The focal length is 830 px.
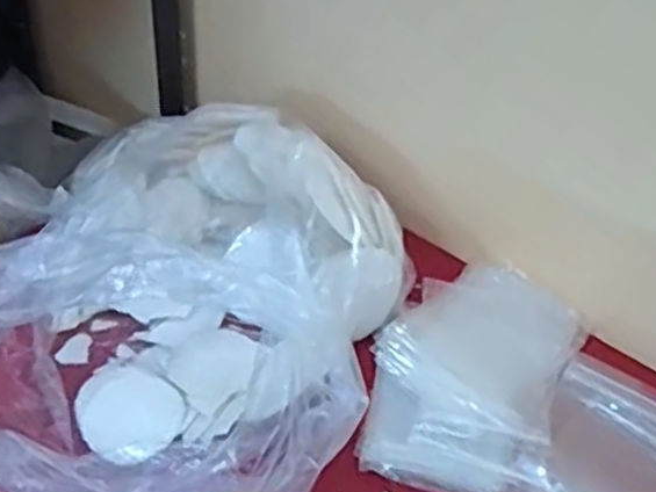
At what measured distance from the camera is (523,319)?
2.312 feet

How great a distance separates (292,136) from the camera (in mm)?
685

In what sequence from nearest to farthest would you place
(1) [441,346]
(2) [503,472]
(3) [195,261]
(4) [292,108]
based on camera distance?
(3) [195,261], (2) [503,472], (1) [441,346], (4) [292,108]

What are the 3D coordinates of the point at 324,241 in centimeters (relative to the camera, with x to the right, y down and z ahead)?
(-0.3, -0.3, 64.4)

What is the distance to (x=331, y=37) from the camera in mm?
896

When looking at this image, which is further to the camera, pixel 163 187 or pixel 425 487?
pixel 163 187

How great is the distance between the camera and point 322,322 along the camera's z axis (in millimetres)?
615

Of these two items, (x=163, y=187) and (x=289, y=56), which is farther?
(x=289, y=56)

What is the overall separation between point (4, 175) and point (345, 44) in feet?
1.256

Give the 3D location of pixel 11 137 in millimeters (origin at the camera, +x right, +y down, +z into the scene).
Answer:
(-382, -131, 999)

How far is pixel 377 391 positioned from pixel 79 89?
681 millimetres

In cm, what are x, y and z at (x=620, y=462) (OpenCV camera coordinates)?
(22.3, 16.5, 63.7)

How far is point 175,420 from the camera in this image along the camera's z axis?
0.609 m

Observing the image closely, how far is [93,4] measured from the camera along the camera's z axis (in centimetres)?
104.7

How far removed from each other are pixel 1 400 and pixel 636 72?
696mm

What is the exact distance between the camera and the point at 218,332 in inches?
26.20

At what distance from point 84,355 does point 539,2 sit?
0.585m

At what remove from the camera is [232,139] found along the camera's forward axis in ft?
2.341

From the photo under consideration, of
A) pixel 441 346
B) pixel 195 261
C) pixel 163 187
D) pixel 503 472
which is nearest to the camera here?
pixel 195 261

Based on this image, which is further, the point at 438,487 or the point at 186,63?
the point at 186,63

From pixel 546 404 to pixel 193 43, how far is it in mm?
512

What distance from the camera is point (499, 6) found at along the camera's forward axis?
0.888m

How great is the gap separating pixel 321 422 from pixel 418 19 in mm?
497
